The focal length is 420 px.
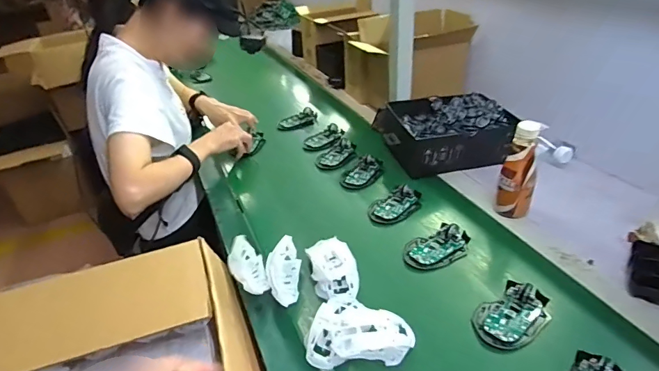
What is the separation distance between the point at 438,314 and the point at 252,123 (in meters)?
0.703

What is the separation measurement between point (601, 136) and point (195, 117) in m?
0.944

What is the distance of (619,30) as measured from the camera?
2.771 ft

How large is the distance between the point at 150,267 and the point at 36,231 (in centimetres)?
175.7

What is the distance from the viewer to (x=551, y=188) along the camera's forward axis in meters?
0.890

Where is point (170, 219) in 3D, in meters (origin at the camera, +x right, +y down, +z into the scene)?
(-0.388, 0.085, 1.023)

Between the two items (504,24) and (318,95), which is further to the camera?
(318,95)

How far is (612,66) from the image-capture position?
847 mm

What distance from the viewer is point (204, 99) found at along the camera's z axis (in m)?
1.109

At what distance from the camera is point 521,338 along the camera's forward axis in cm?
53.1

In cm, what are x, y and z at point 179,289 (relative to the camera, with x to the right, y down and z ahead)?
(-21.8, 15.2, 60.1)

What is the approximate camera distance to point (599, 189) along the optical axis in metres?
0.805

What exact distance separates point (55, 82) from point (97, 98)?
1.476 meters

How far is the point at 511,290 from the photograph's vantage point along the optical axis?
59.1cm

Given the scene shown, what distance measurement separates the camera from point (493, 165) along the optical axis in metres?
0.912

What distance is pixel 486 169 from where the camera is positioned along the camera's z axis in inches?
35.69

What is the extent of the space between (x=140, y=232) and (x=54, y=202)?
1375 mm

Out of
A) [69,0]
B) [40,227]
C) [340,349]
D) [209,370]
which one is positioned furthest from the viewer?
[69,0]

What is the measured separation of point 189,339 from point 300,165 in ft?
1.549

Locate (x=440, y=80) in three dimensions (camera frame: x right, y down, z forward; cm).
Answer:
(28.6, -26.9, 113.0)

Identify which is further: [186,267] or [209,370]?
[186,267]

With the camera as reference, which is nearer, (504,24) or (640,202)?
(640,202)

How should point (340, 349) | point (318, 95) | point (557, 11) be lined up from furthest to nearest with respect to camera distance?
point (318, 95)
point (557, 11)
point (340, 349)
